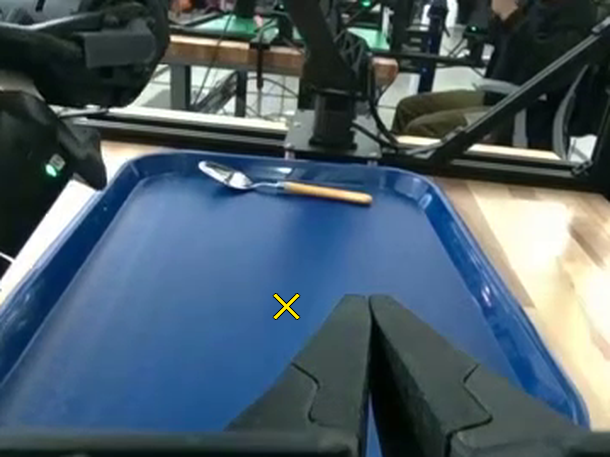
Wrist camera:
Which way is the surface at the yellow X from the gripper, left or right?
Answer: left
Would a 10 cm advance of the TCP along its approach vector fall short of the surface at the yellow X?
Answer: yes
